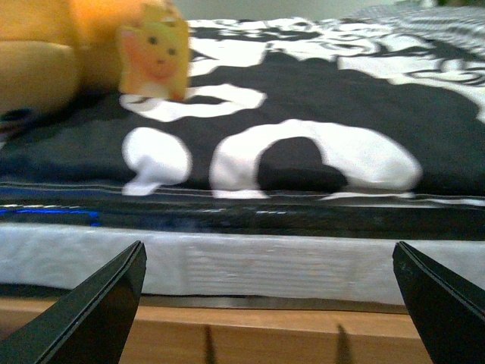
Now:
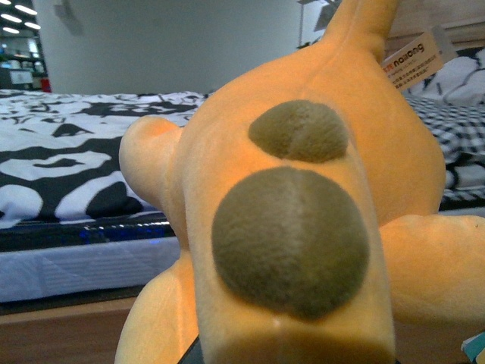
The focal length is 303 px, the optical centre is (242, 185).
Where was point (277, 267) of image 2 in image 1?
moved
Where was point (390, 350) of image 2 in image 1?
on the gripper
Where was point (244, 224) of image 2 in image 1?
moved
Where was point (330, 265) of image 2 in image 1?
moved
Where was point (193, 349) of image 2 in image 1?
on the gripper
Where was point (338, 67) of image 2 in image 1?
out of view
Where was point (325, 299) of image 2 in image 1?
on the gripper
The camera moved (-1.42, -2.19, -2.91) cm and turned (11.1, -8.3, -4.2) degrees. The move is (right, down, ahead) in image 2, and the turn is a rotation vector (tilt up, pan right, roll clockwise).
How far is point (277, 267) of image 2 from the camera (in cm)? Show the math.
In image 1: it moved, so can't triangulate
Estimated depth ~ 5.0 cm
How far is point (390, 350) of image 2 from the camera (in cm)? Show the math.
In image 1: it moves with the camera, so can't triangulate
Estimated depth ~ 5.6 cm
